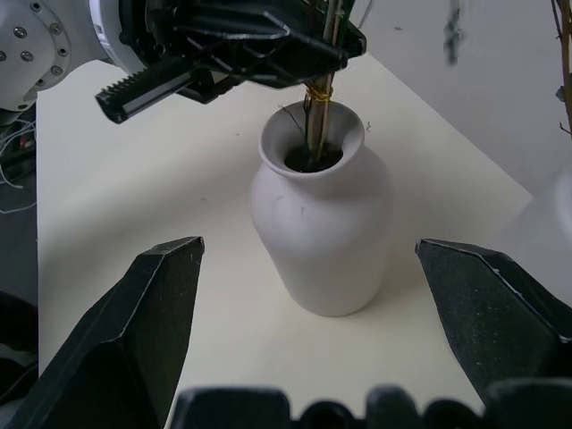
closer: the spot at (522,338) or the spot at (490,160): The spot at (522,338).
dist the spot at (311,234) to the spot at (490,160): 22.4 centimeters.
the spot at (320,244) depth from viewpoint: 17.3 centimeters.
